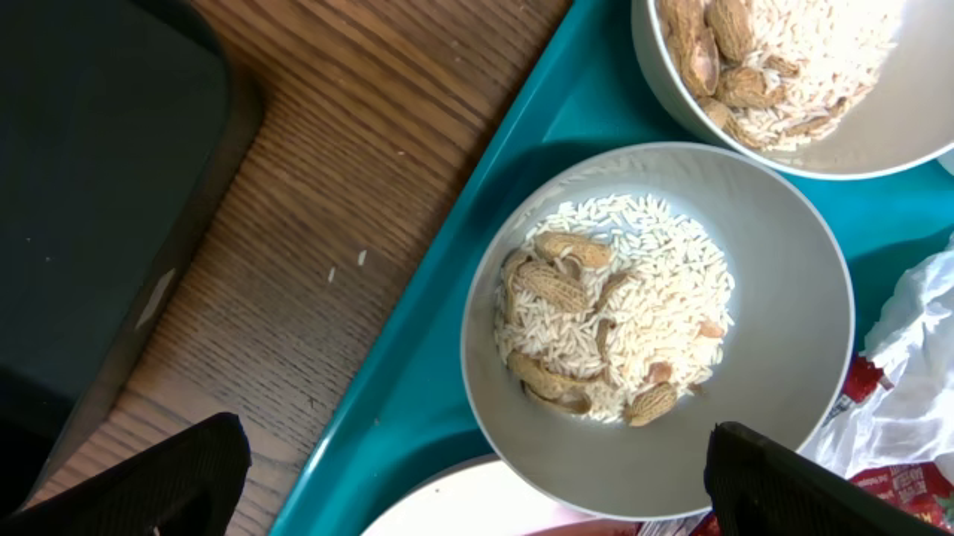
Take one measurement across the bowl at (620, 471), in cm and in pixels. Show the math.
Real size ~ 11.8 cm
Edge pixels: (486, 437), (820, 218)
Size in the image = sqrt((820 - 486)**2 + (437 - 218)**2) = 399 px
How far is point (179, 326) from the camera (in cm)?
19.1
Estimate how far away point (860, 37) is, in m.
0.164
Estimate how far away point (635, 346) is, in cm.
18.1
